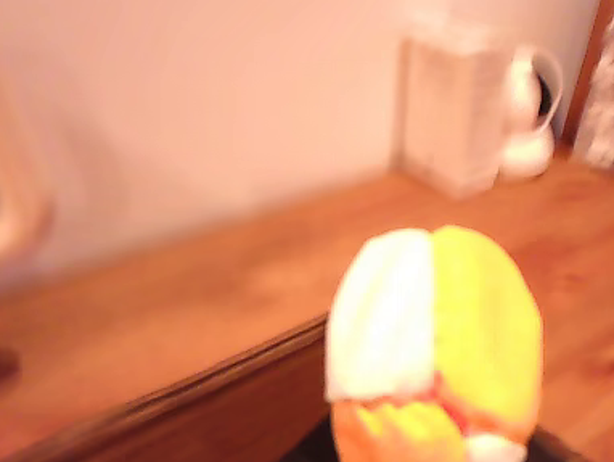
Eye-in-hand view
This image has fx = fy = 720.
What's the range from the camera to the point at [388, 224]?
Around 60.0 centimeters
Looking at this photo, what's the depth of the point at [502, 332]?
Around 9.5 centimeters
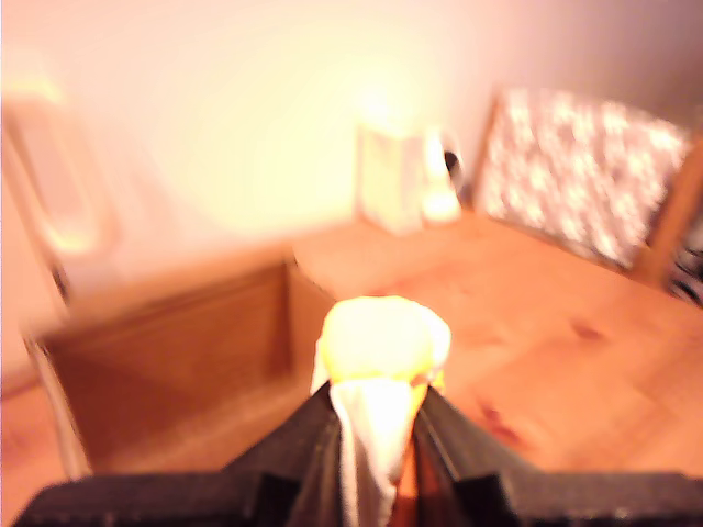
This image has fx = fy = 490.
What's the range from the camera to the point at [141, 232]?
Around 60.9 centimeters
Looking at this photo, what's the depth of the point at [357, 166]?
Around 76.8 centimeters
